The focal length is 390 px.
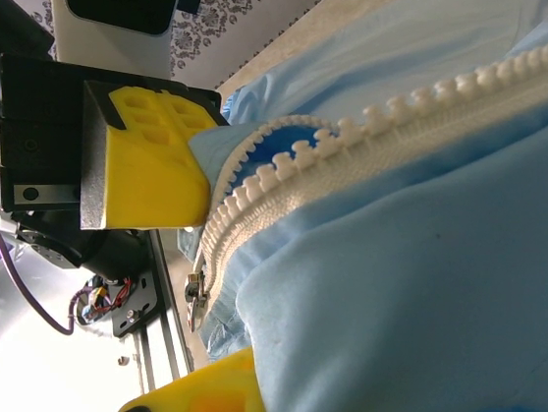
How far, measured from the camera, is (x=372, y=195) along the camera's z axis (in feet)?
0.222

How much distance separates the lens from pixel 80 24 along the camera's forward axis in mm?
155

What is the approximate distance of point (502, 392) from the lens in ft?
0.195

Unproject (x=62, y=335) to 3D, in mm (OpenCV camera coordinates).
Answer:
(-280, 172, 499)

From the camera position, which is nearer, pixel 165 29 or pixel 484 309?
pixel 484 309

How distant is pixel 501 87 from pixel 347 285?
0.146ft

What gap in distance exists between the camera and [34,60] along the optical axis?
0.478 ft

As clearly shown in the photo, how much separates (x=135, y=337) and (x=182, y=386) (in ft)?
1.307

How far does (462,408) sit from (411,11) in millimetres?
432

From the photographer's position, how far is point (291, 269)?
2.67 inches

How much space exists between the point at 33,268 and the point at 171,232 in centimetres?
32.4

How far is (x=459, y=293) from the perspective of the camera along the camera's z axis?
6.0 centimetres

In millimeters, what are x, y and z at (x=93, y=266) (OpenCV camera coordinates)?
(-209, 71, 442)

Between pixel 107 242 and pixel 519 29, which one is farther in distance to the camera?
pixel 107 242

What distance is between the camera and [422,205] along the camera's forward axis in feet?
0.206

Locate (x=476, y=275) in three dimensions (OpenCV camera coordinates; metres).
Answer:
(0.032, 0.011, 0.061)

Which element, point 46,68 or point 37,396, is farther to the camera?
point 37,396

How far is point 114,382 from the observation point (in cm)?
40.3

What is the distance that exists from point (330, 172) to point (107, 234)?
16.82 inches

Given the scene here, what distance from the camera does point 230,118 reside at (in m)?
0.449

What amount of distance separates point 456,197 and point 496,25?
354mm

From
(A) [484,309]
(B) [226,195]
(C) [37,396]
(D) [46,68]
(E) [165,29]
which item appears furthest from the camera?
(C) [37,396]

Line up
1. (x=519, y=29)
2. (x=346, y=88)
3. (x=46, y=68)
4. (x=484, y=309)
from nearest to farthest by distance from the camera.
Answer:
(x=484, y=309) < (x=46, y=68) < (x=519, y=29) < (x=346, y=88)
